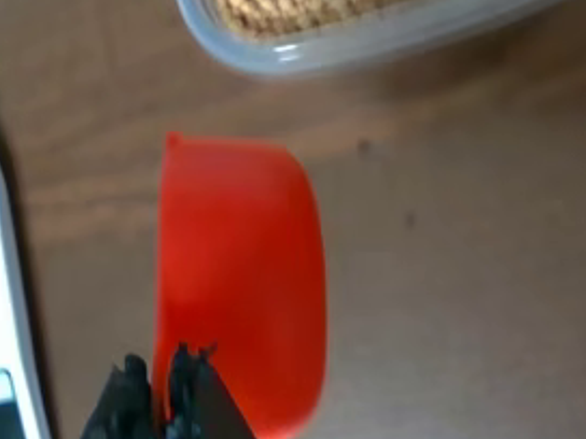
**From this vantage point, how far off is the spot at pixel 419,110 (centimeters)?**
Roughly 30.6 centimeters from the viewpoint.

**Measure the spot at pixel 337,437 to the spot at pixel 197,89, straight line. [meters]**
Estimated: 0.166 meters.

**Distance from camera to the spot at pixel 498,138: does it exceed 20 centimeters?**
yes

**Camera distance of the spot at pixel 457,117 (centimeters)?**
Roughly 30.3 centimeters from the viewpoint.

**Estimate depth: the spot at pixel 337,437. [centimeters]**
Around 30.3 centimeters.

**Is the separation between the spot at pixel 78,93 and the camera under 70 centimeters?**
yes

